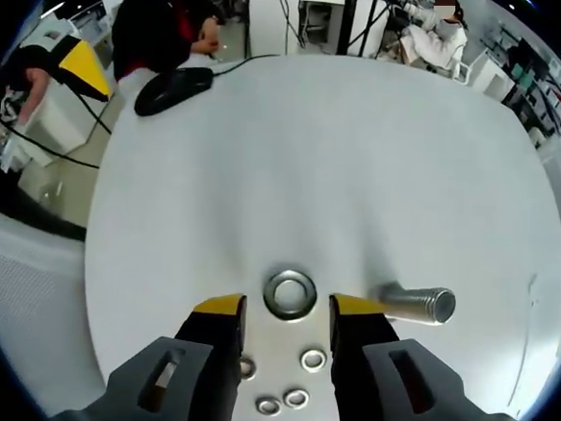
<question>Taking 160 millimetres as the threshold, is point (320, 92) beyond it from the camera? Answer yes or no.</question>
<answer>yes</answer>
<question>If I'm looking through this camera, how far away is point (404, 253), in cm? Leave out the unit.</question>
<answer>14.1</answer>
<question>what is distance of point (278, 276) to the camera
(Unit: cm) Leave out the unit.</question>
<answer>13.6</answer>
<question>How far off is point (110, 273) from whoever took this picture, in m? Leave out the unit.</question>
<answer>0.132</answer>
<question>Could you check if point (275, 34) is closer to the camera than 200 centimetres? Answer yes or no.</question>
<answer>yes</answer>
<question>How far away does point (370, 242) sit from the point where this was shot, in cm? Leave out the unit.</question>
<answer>14.4</answer>
